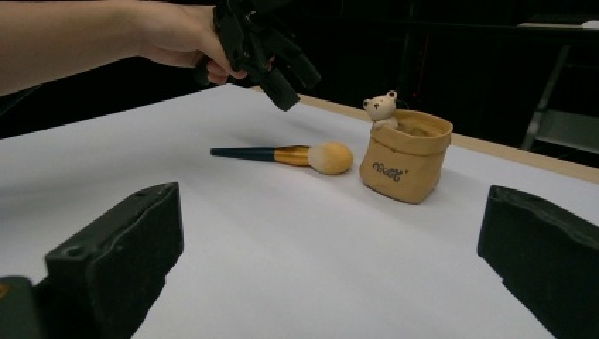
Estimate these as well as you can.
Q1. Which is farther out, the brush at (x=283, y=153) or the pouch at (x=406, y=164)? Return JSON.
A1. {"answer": "brush"}

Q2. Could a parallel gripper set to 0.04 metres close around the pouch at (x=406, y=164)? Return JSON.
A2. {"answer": false}

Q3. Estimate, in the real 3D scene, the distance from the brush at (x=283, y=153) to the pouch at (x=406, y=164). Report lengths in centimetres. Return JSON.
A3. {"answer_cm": 15.2}

